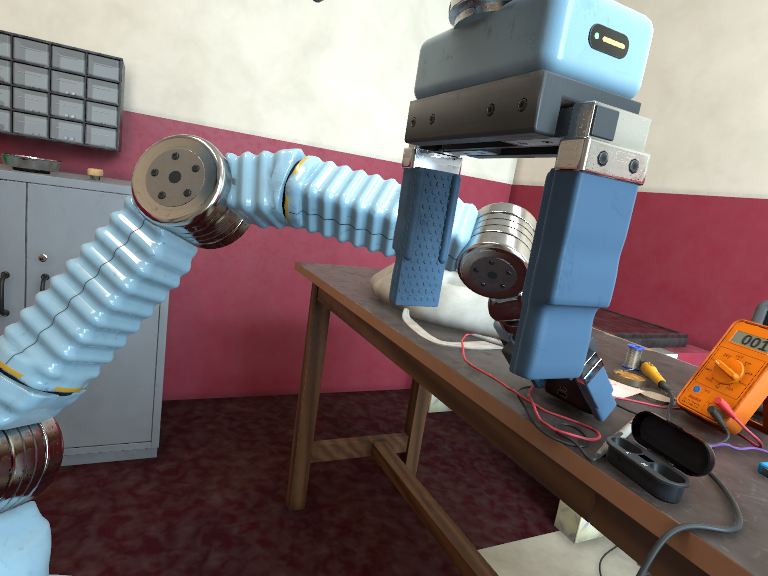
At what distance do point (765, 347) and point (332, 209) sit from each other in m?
0.53

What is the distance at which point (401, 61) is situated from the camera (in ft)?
7.11

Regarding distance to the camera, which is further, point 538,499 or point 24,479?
point 538,499

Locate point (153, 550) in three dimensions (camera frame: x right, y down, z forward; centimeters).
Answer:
(-59.8, 68.1, 124.7)

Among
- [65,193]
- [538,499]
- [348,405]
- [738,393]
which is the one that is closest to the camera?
[738,393]

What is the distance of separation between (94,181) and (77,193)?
0.06 metres

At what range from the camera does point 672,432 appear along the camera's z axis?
449 millimetres

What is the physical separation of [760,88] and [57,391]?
2.01 m

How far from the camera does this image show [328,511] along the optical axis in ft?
4.92

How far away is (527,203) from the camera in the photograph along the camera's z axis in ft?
8.05

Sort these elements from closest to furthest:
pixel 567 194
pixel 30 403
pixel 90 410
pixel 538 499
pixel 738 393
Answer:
pixel 567 194, pixel 30 403, pixel 738 393, pixel 90 410, pixel 538 499

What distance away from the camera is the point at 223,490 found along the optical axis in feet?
5.00

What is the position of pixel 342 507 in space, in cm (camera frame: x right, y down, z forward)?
(-13.2, 69.9, 153.0)

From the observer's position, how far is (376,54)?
2.11 meters

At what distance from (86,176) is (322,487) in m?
1.33

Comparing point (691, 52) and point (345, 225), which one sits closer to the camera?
point (345, 225)

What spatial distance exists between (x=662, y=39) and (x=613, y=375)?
5.670 ft

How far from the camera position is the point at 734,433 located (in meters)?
0.56

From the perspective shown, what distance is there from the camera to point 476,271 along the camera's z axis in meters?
0.45

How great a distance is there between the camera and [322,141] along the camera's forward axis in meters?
2.10

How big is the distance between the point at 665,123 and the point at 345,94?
1.28 meters

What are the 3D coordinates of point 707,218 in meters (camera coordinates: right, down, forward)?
(1.116, -0.240, 1.659)

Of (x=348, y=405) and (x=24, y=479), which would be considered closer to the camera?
(x=24, y=479)
